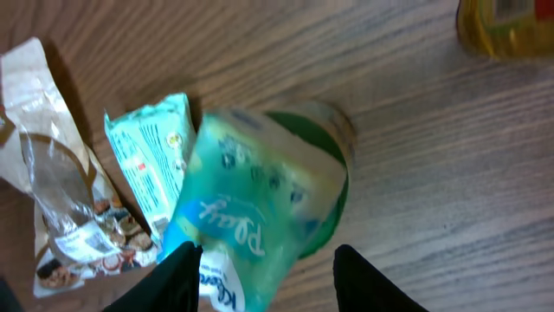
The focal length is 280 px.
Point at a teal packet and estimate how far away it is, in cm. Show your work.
Position in the image: (264, 182)
Endpoints: (186, 178), (303, 250)
Size in pixels = √((303 − 186)² + (250 − 178)²) = 137 px
Actual size ≈ 4.6 cm
Depth = focal length × actual size ÷ size in pixels = 280 × 4.6 ÷ 137 = 9.4 cm
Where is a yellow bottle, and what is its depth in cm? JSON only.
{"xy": [505, 26], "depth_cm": 10.3}
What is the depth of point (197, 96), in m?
0.215
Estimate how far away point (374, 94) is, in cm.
17.4
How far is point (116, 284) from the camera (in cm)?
32.2
